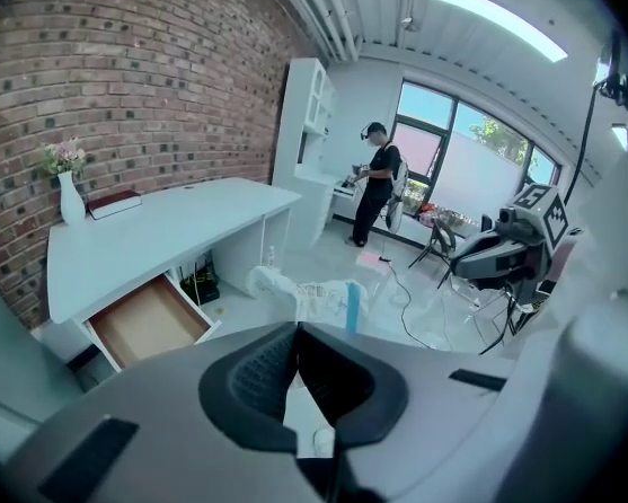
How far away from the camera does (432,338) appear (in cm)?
130.0

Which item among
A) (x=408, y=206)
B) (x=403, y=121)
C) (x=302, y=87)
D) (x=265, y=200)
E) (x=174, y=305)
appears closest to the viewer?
(x=174, y=305)

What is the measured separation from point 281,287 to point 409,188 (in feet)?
12.226

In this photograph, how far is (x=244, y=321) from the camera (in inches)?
44.28

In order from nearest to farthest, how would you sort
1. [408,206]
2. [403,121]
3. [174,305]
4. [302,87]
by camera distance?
[174,305], [302,87], [403,121], [408,206]

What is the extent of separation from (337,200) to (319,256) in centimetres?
157.2

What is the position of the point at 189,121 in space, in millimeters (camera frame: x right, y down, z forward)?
(-755, -803, 726)

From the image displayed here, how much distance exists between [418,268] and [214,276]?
2624 mm

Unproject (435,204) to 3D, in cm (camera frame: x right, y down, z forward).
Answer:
(245.5, -89.6, 300.8)

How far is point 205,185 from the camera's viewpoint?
0.965 m

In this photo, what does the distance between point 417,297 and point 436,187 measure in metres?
2.395

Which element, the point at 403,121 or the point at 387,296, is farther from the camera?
the point at 403,121

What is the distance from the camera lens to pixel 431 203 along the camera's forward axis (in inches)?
119.15

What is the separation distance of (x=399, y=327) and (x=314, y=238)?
1.317 metres

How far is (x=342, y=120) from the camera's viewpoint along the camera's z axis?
2.480 metres

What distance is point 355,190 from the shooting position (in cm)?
213.1

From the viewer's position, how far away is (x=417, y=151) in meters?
2.707

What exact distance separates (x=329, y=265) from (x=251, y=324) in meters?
1.090

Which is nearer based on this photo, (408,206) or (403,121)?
(403,121)

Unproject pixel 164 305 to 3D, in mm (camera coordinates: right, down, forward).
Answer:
(-547, 210, 488)

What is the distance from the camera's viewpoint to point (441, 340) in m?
1.301

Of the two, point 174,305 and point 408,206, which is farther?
point 408,206

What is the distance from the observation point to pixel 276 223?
127.7cm
